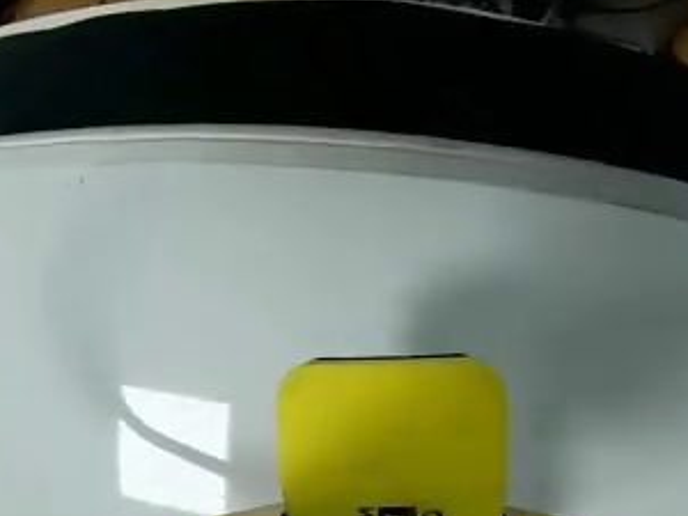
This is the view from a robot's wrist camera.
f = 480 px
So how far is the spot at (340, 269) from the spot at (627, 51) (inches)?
6.7
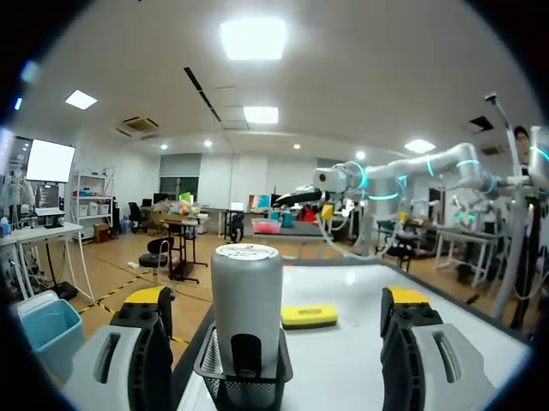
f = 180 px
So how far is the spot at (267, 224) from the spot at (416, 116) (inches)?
119.1
